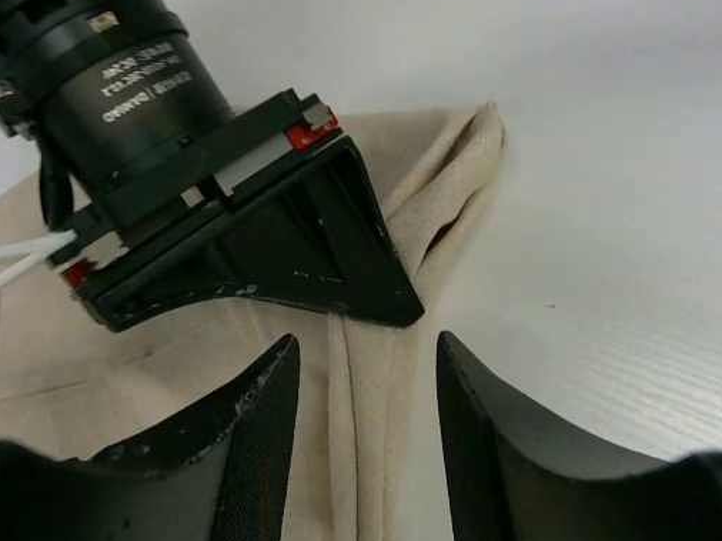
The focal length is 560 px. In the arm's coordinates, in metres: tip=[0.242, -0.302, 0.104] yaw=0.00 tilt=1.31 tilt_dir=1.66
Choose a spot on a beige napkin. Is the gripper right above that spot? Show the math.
Beige napkin: pixel (77, 387)
Where the gripper would land: (438, 408)
Error right in the picture ≈ -0.188 m
Error up in the picture ≈ 0.020 m
Picture right, in the arm's axes = (cos(yaw), sin(yaw)) = (cos(0.00), sin(0.00)) = (1.000, 0.000)
Picture up, in the arm's axes = (-sin(yaw), cos(yaw)) = (0.000, 1.000)
Move = error right × picture right + error up × picture up = -0.188 × (1.000, 0.000) + 0.020 × (0.000, 1.000) = (-0.188, 0.020) m
Target = tip + move = (0.242, -0.302) + (-0.188, 0.020) = (0.054, -0.282) m
Length of the move = √((-0.188)² + 0.020²) = 0.189 m
Lined up (within 0.02 m)? 0.189 ≥ 0.02, so no
